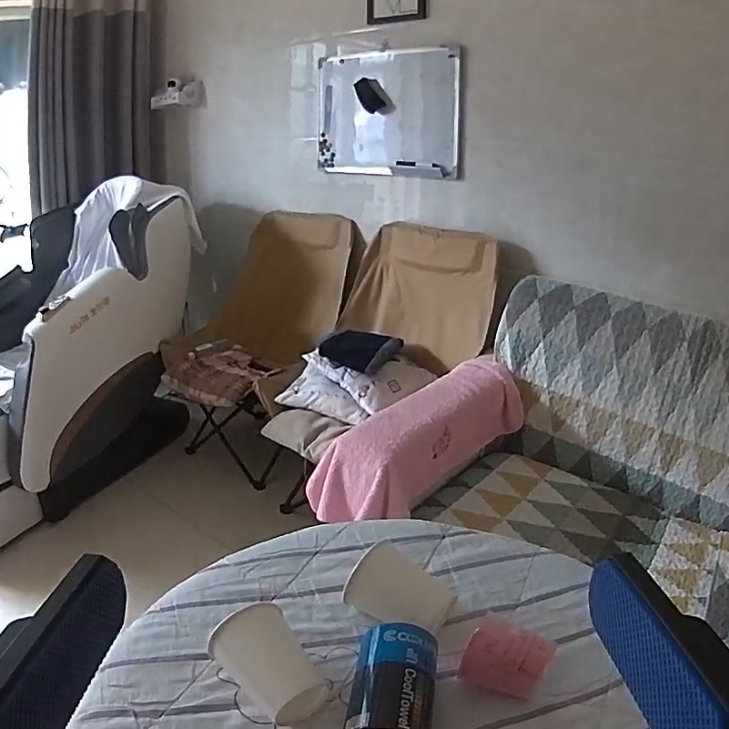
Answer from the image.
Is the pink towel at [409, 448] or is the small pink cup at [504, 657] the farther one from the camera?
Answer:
My answer is the pink towel.
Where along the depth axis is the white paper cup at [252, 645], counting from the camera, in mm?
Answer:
Maybe 406 mm.
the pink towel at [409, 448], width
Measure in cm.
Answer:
My estimate is 21.3 cm.
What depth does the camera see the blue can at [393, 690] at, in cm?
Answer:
About 36.8 cm.
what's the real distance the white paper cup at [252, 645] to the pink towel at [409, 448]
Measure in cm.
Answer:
Somewhere around 76.9 cm.
